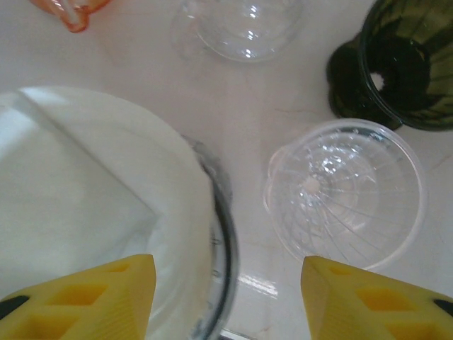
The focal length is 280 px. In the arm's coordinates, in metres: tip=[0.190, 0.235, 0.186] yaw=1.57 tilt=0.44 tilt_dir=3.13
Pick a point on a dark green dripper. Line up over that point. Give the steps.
Dark green dripper: pixel (404, 64)
Spot straight below the gripper: (229, 269)
Error right in the picture ≈ 0.153 m
Error up in the picture ≈ 0.124 m
Picture right, in the arm's axes = (cos(yaw), sin(yaw)) = (cos(1.57), sin(1.57)) = (0.001, 1.000)
Picture up, in the arm's axes = (-sin(yaw), cos(yaw)) = (-1.000, 0.001)
Move = error right × picture right + error up × picture up = 0.153 × (0.001, 1.000) + 0.124 × (-1.000, 0.001) = (-0.124, 0.153) m
Target = tip + move = (0.190, 0.235) + (-0.124, 0.153) = (0.066, 0.388) m
Distance to move = √((-0.124)² + 0.153²) = 0.197 m
Already lined up (within 0.02 m)? 0.197 ≥ 0.02, so no
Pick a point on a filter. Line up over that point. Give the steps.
Filter: pixel (78, 183)
Spot straight below the gripper: (229, 269)
Error right in the picture ≈ -0.059 m
Error up in the picture ≈ 0.027 m
Picture right, in the arm's axes = (cos(yaw), sin(yaw)) = (cos(1.57), sin(1.57)) = (0.001, 1.000)
Picture up, in the arm's axes = (-sin(yaw), cos(yaw)) = (-1.000, 0.001)
Move = error right × picture right + error up × picture up = -0.059 × (0.001, 1.000) + 0.027 × (-1.000, 0.001) = (-0.027, -0.059) m
Target = tip + move = (0.190, 0.235) + (-0.027, -0.059) = (0.163, 0.176) m
Distance to move = √((-0.027)² + (-0.059)²) = 0.065 m
Already lined up (within 0.02 m)? 0.065 ≥ 0.02, so no
